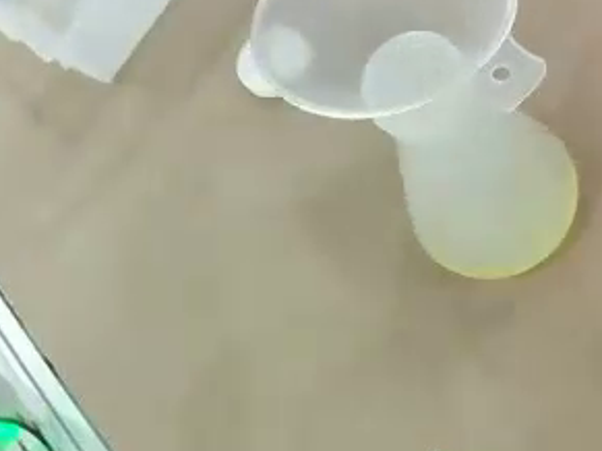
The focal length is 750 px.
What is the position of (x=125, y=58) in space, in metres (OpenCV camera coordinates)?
(-0.152, -0.148, 0.640)

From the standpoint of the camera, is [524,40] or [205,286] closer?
[524,40]

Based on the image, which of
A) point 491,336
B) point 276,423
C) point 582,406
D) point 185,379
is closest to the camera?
point 582,406

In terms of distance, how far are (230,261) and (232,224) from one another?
0.091 ft

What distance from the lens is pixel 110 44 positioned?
0.618m

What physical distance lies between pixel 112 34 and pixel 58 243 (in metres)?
0.182

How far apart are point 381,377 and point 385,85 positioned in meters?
0.205

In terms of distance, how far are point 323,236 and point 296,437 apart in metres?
0.133

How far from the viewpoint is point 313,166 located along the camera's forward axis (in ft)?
1.706

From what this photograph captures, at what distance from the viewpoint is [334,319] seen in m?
0.480

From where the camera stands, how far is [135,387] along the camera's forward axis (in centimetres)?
53.3

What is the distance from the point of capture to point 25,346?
2.566 ft

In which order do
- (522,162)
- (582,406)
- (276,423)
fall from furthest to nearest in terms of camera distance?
(276,423)
(582,406)
(522,162)

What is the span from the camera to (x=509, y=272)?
1.401 ft

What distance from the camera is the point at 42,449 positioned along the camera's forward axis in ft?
2.408

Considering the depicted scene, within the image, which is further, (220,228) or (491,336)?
(220,228)

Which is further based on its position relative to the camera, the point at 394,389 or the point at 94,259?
the point at 94,259

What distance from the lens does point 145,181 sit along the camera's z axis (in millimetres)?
587

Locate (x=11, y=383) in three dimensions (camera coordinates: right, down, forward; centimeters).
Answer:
(-32.1, 17.1, 77.9)

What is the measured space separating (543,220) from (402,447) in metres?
0.158

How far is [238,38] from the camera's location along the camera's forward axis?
0.587m

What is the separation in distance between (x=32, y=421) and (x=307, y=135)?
0.455m

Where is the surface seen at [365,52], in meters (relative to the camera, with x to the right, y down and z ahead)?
(0.028, -0.075, 0.321)
